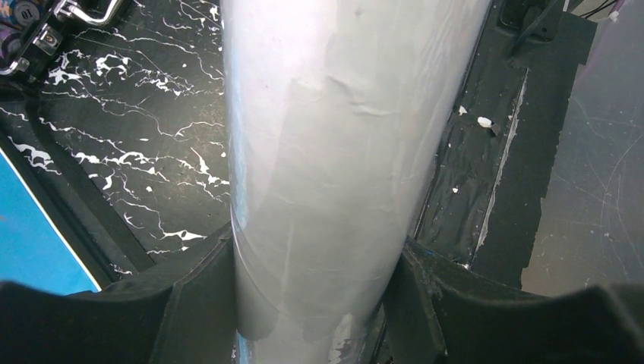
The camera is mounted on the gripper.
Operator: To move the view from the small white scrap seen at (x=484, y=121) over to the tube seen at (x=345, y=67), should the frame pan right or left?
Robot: left
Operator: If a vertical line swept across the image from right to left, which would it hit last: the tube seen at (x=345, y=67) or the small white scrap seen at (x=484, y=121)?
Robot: the tube
